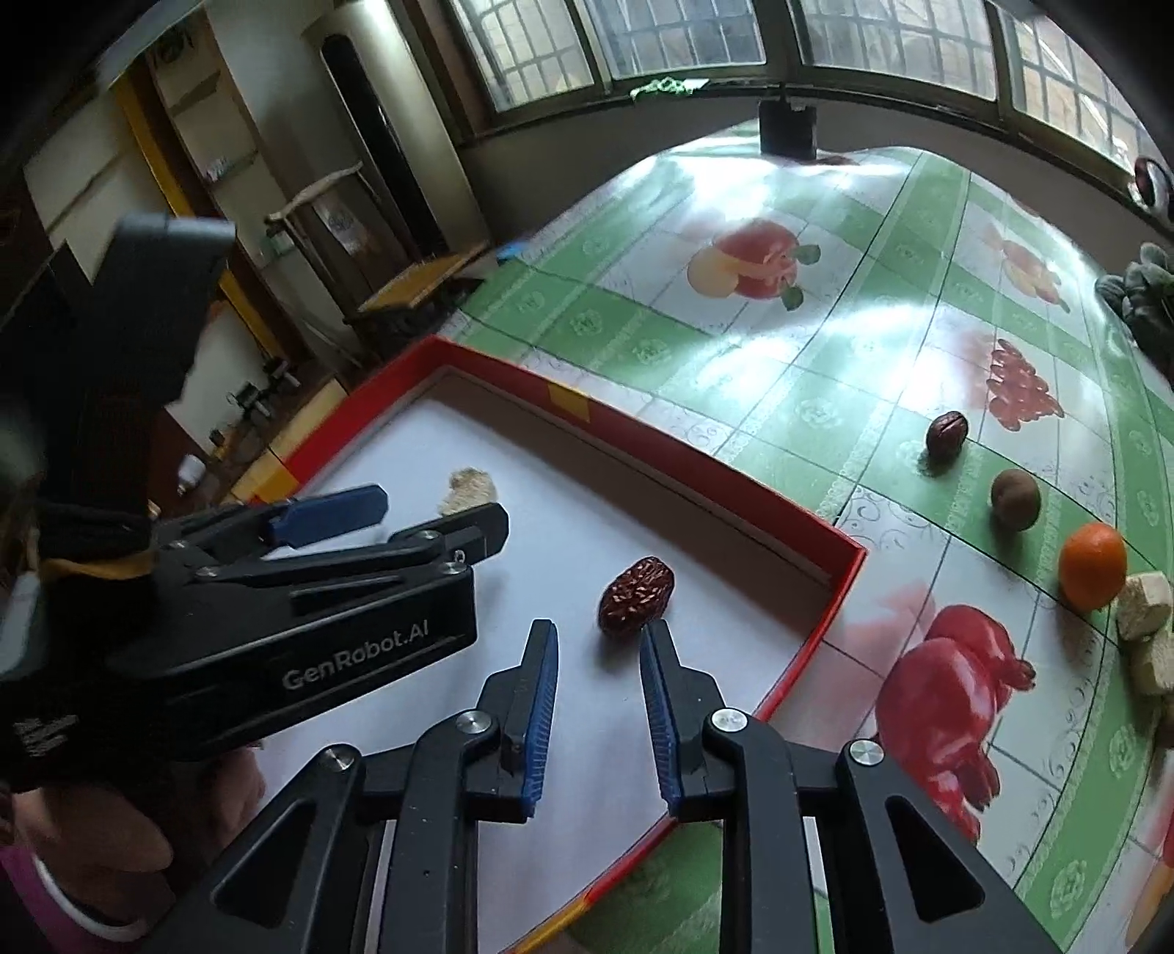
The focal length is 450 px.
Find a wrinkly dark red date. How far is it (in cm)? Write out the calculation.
Location: (637, 594)
Endpoints: (599, 625), (671, 571)
Span in pixels = sqrt((671 - 599)^2 + (625 - 571)^2) = 90 px
Real span: about 2.9 cm
Depth = focal length * real span / span in pixels = 450 * 2.9 / 90 = 14.5 cm
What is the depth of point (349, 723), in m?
0.150
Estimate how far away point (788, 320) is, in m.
0.232
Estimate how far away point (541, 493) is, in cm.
19.6
